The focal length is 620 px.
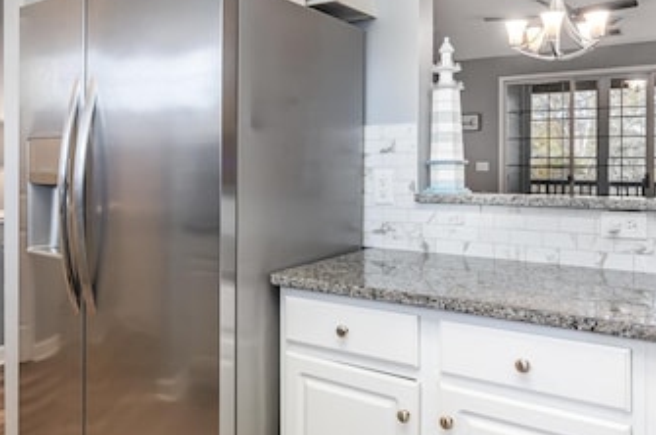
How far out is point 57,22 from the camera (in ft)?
6.06

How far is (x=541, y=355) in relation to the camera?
140cm

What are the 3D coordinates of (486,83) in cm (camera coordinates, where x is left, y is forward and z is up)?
(-196, 773, 168)

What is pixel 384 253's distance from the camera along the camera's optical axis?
84.8 inches

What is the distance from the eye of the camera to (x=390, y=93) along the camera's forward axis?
2.19m

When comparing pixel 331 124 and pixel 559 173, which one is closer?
pixel 331 124

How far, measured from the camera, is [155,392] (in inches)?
67.4

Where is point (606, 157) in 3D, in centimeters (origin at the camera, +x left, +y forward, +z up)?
(-317, 729, 71)

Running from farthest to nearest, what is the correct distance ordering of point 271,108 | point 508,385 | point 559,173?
1. point 559,173
2. point 271,108
3. point 508,385

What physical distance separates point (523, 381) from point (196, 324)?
0.81 meters

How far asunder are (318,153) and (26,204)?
3.19ft

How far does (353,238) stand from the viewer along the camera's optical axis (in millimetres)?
2182

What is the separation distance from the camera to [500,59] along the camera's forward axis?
25.0 feet

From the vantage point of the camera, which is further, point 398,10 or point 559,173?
point 559,173

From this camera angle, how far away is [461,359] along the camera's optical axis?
4.92 ft

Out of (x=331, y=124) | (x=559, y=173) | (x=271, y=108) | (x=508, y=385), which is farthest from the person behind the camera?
(x=559, y=173)

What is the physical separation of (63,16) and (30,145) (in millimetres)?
430

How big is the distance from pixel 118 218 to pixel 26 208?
1.52ft

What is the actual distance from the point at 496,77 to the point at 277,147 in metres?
6.49

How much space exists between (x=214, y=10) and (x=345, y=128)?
0.70 metres

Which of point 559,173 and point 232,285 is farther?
point 559,173

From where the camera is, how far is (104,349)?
70.8 inches

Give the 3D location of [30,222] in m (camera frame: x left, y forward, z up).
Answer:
(0.97, 1.96, -0.01)
